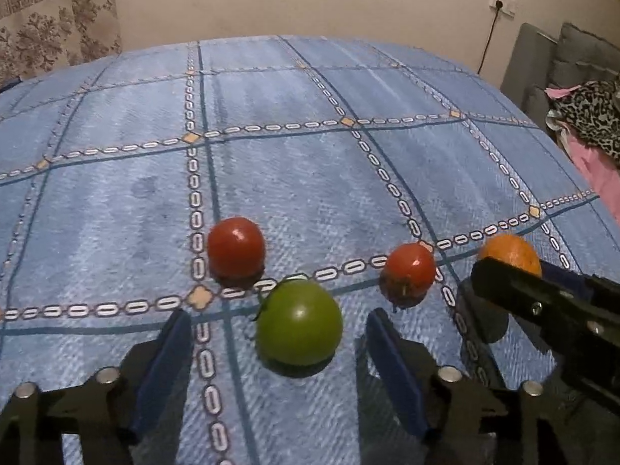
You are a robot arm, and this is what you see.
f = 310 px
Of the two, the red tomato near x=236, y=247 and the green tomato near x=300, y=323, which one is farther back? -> The red tomato.
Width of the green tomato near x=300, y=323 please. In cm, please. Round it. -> Roughly 3 cm.
